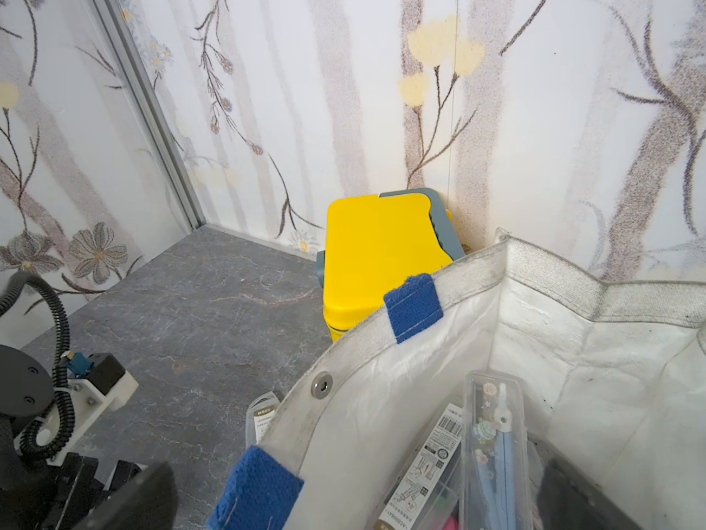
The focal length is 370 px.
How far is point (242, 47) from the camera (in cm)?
55.5
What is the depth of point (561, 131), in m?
0.400
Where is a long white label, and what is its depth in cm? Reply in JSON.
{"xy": [406, 502], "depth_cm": 27.0}
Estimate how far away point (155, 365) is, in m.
0.554
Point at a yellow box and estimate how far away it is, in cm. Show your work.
Position in the image: (381, 238)
Edges: (324, 272), (450, 256)
Span in pixels = sqrt((450 - 324)**2 + (272 - 256)**2) = 127 px
Real span ~ 14.0 cm
Distance from the camera = focal length * real span / span in pixels = 370 * 14.0 / 127 = 40.8 cm
